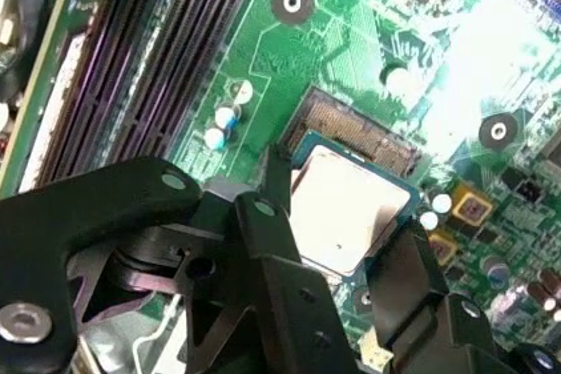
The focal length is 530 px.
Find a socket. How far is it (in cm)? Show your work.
Pixel: (356, 133)
Edge pixels: (292, 113), (404, 175)
Apparent size = sqrt((404 - 292)**2 + (175 - 113)**2) = 128 px
Actual size ~ 4.1 cm
Depth = focal length * actual size / apparent size = 530 * 4.1 / 128 = 17.0 cm
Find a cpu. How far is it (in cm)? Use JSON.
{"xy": [343, 201], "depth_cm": 14.8}
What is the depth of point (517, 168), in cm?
17.3
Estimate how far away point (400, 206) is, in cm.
14.9
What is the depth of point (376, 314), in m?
0.14
